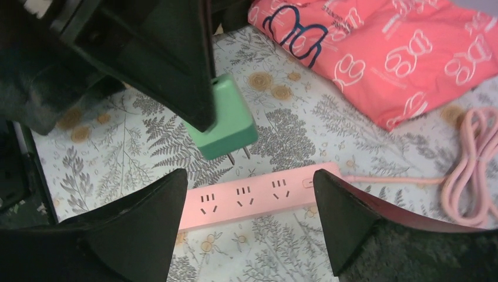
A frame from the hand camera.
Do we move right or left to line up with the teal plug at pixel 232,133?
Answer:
Left
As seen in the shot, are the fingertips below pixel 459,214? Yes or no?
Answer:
No
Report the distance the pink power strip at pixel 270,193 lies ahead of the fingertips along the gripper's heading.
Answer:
6.2 cm
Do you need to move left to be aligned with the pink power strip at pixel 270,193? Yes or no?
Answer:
No
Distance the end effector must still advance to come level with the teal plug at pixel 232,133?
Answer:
2.6 cm
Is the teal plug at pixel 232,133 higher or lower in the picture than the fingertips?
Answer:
Higher
